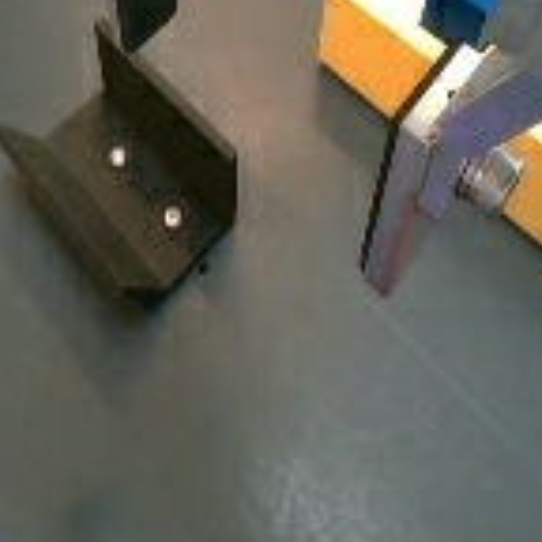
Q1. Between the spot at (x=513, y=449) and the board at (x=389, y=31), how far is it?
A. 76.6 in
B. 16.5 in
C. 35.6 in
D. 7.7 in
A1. D

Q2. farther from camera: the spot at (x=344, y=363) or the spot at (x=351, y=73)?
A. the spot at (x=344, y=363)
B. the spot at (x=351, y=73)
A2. B

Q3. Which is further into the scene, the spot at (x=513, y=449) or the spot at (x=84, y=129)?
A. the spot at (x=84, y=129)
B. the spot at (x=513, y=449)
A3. A

